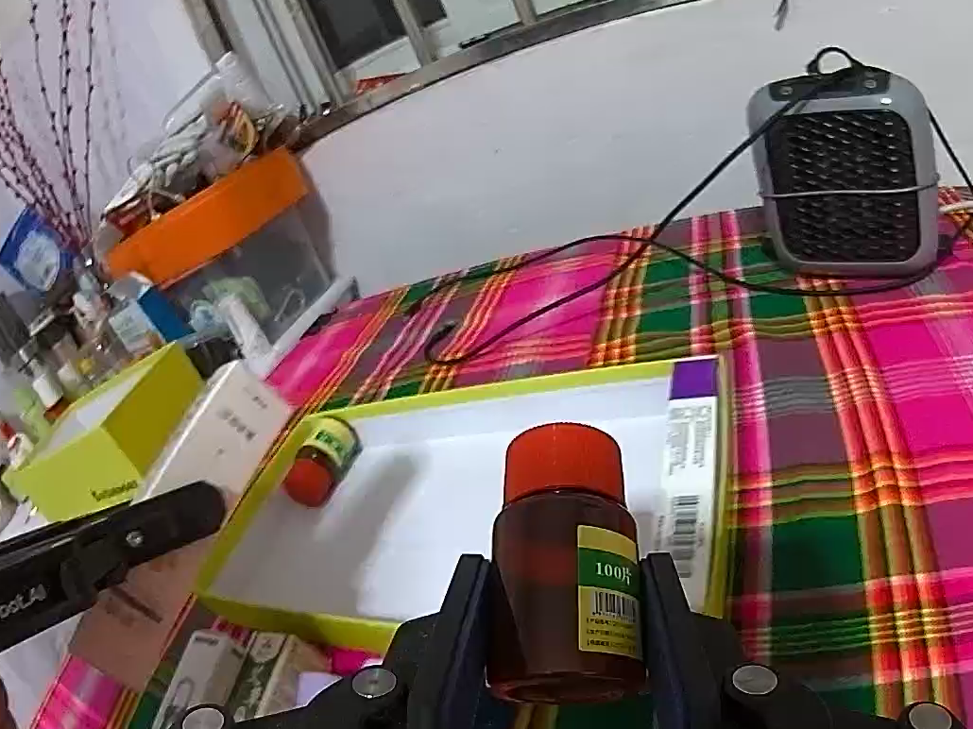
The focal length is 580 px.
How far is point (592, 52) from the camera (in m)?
0.577
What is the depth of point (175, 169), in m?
0.515
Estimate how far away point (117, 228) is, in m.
0.537
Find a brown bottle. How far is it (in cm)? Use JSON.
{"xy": [567, 636], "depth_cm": 9.7}
